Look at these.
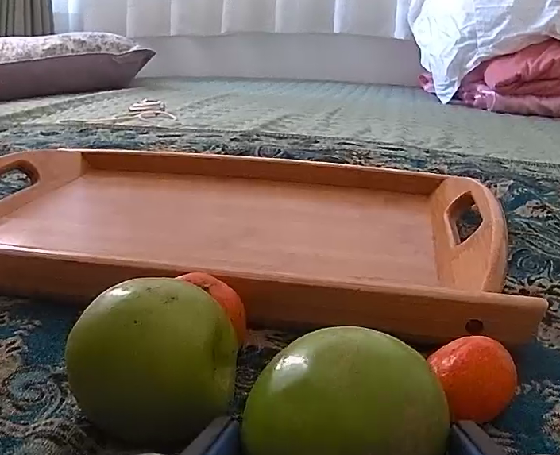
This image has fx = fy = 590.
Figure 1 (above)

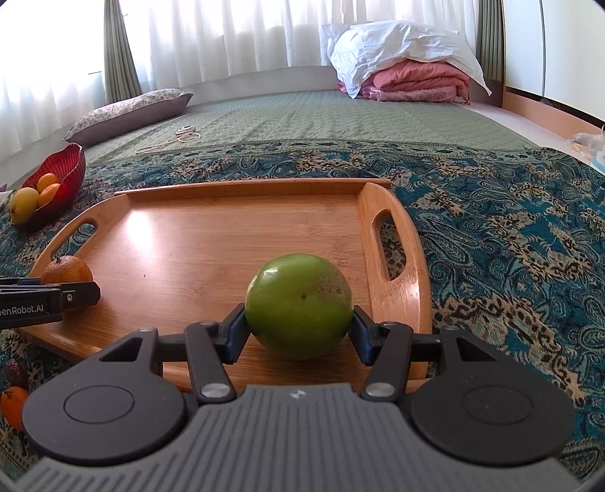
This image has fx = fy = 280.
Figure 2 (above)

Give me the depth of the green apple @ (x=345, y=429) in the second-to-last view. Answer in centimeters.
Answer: 11.8 centimeters
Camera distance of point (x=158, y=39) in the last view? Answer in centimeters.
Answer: 123.8 centimeters
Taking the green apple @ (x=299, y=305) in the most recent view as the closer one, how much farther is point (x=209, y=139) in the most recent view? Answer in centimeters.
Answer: 52.5 centimeters
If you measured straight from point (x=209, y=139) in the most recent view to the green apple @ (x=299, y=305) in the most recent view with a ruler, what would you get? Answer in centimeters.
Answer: 63.4 centimeters
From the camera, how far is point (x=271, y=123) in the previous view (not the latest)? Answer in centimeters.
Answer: 88.9 centimeters
